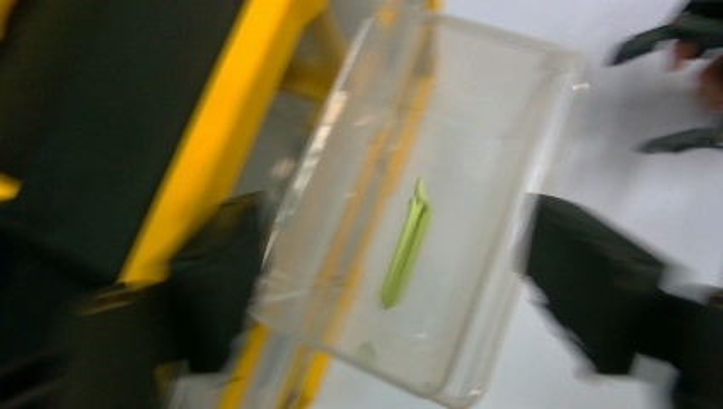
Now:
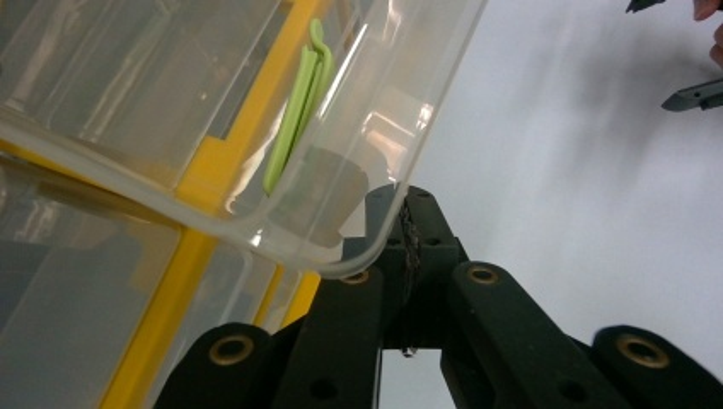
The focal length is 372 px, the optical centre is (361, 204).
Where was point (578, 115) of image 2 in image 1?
[575, 144]
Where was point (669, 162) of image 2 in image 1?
[656, 186]
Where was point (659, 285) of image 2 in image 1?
hidden
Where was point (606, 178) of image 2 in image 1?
[598, 201]
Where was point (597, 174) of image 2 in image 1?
[590, 198]
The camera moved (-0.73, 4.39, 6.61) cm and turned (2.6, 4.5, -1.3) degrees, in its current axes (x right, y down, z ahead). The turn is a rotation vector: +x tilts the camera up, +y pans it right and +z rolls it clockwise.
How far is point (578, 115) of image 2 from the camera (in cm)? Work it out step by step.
In image 1: (575, 144)
Lens distortion: small
Without the rotation = (575, 144) rotated by (-2.6, -4.5, 1.3) degrees = (538, 168)
Parallax in y = 168 - 115 = 53 px
Pixels from centre = 168 - 204 = -36 px
Depth = (focal length * move down - pixels from centre * move ahead) / parallax = (372 * 4.39 - (-36) * 6.61) / 53 = (1633.08 - (-237.96)) / 53 = 1871.04 / 53 = 35.3 cm
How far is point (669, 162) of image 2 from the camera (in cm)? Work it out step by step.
In image 1: (656, 186)
Lens distortion: small
Without the rotation = (656, 186) rotated by (-2.6, -4.5, 1.3) degrees = (611, 209)
Parallax in x = 611 - 669 = -58 px
Pixels from centre = 611 - 361 = 250 px
Depth = (focal length * move right - pixels from centre * move ahead) / parallax = (372 * (-0.73) - 250 * 6.61) / (-58) = (-271.56 - 1652.5) / (-58) = -1924.06 / (-58) = 33.2 cm
